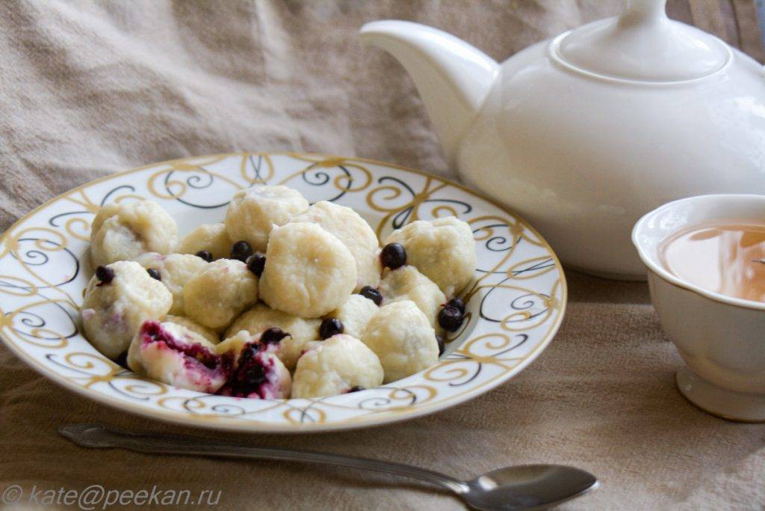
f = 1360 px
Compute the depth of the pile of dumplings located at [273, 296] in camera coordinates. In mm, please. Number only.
520

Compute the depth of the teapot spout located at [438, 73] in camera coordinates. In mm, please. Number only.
621

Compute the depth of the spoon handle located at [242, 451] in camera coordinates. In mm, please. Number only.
485

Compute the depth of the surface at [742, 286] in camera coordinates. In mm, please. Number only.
509

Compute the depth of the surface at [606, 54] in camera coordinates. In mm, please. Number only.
591

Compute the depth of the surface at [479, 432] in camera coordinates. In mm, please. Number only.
513

